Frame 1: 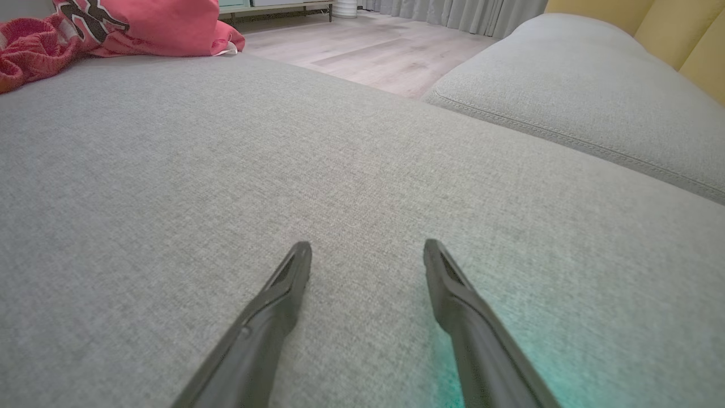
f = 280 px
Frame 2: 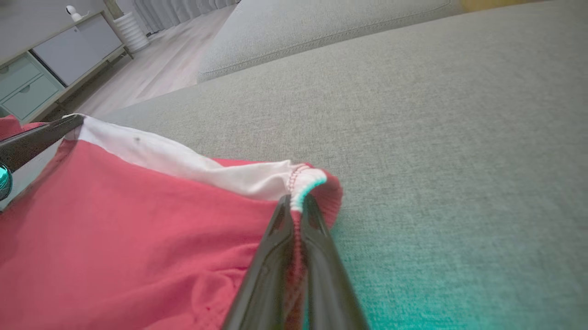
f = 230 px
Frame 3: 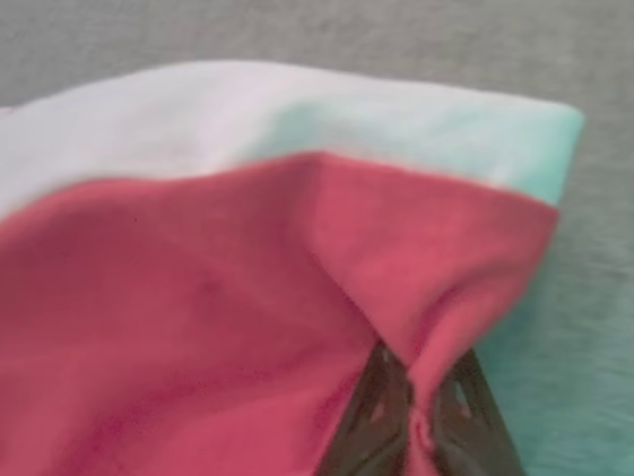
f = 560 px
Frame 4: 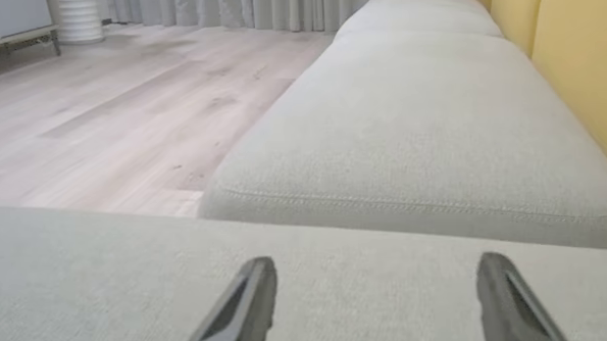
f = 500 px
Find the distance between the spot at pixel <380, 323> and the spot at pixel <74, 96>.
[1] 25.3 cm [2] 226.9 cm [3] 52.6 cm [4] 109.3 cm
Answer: 2
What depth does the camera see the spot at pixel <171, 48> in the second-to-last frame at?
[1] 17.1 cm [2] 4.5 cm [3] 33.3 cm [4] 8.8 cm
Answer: 1
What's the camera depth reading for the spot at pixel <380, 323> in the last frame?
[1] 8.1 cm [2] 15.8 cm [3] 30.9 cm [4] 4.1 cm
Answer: 3
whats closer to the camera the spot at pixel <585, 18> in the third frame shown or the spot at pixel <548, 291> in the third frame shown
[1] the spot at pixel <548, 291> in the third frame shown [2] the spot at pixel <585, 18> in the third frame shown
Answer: 1
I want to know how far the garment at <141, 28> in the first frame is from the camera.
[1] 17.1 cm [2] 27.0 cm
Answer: 2
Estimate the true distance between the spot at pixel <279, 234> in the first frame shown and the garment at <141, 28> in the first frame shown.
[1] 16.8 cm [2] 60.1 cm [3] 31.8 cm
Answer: 3
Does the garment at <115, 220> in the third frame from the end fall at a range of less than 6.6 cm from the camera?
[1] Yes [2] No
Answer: 2
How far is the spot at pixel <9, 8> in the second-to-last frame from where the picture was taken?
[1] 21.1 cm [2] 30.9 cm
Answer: 1
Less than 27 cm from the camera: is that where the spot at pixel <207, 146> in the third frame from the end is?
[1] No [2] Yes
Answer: 2
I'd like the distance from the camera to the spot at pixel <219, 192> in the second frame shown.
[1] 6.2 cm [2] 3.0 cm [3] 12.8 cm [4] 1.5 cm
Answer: 3
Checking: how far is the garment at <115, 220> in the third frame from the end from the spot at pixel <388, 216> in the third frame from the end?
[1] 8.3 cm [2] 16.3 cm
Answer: 2
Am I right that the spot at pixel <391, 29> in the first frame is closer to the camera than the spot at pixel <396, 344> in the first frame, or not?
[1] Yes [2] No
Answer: 2
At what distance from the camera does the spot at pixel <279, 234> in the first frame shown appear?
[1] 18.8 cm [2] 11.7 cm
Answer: 2
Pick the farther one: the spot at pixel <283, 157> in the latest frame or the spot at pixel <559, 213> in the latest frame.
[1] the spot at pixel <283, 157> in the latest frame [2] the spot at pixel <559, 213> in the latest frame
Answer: 1
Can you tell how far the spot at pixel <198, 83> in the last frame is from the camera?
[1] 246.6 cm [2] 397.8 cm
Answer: 1
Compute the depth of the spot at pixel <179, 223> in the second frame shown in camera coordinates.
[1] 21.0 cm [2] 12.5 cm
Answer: 2
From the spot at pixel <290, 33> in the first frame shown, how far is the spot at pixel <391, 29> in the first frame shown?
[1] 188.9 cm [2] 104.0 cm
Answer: 2
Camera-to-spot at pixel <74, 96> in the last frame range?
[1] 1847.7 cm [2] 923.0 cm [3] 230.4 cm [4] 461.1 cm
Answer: 3
